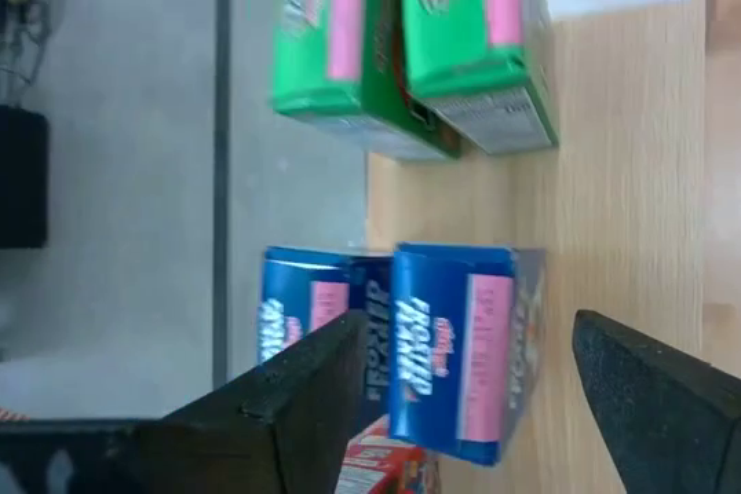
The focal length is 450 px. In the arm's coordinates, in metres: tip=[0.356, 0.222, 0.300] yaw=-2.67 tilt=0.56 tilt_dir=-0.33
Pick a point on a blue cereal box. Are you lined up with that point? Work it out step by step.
Blue cereal box: pixel (468, 288)
Spot straight below the gripper: (509, 314)
Gap right in the image ~ -0.012 m
Gap up in the image ~ 0.008 m
Image right, in the arm's axes = (cos(yaw), sin(yaw)) = (cos(-2.67), sin(-2.67)) = (-0.891, -0.454)
Image up, in the arm's axes = (-sin(yaw), cos(yaw)) = (0.454, -0.891)
Move = gap right * image right + gap up * image up = -0.012 * (-0.891, -0.454) + 0.008 * (0.454, -0.891) = (0.014, -0.002) m
New position = tip + move = (0.356, 0.222) + (0.014, -0.002) = (0.370, 0.220) m
Length of the move = sqrt(0.014**2 + (-0.002)**2) = 0.014 m
Lined up (within 0.02 m)? 0.014 < 0.02, so yes
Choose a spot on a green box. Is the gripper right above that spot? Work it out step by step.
Green box: pixel (339, 51)
Spot straight below the gripper: (509, 314)
Gap right in the image ~ -0.059 m
Gap up in the image ~ 0.094 m
Image right, in the arm's axes = (cos(yaw), sin(yaw)) = (cos(-2.67), sin(-2.67)) = (-0.891, -0.454)
Image up, in the arm's axes = (-sin(yaw), cos(yaw)) = (0.454, -0.891)
Move = gap right * image right + gap up * image up = -0.059 * (-0.891, -0.454) + 0.094 * (0.454, -0.891) = (0.095, -0.057) m
New position = tip + move = (0.356, 0.222) + (0.095, -0.057) = (0.451, 0.165) m
Length of the move = sqrt(0.095**2 + (-0.057)**2) = 0.111 m
Lined up (within 0.02 m)? 0.111 >= 0.02, so no
